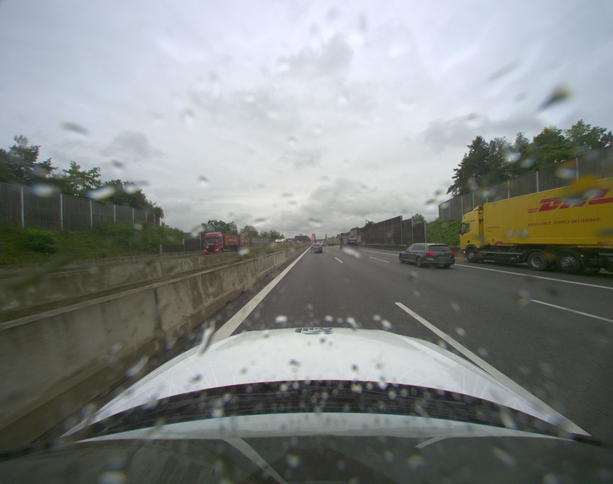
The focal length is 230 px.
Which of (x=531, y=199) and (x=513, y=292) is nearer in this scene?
(x=513, y=292)

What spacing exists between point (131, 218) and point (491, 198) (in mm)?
60433

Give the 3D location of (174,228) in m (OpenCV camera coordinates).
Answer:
(-34.71, -3.10, 58.52)

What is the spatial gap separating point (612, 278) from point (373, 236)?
54.5 m

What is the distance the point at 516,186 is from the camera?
96.3ft

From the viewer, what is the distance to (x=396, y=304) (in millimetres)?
5526

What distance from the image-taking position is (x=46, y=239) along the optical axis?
24150mm

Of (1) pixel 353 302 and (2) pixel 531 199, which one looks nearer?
(1) pixel 353 302

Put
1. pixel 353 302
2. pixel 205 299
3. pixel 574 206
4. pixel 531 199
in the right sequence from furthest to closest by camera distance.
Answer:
pixel 531 199 → pixel 574 206 → pixel 353 302 → pixel 205 299

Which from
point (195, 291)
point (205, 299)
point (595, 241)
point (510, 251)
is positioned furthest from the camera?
point (510, 251)

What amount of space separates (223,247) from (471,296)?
124ft

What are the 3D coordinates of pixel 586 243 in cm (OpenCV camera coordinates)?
(1162, 13, 966)

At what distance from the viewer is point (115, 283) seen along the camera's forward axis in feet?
24.0

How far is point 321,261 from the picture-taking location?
18444mm

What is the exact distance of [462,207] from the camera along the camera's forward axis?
4062cm

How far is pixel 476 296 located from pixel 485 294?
2.21 ft

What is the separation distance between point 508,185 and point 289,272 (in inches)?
1364

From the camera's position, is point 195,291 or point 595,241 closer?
point 195,291

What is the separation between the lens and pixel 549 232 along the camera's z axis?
1108cm

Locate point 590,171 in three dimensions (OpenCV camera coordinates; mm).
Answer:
(26005, -6291, 21289)

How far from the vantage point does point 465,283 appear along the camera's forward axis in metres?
8.23

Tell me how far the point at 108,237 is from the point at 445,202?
5968cm

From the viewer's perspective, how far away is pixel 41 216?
2837 cm
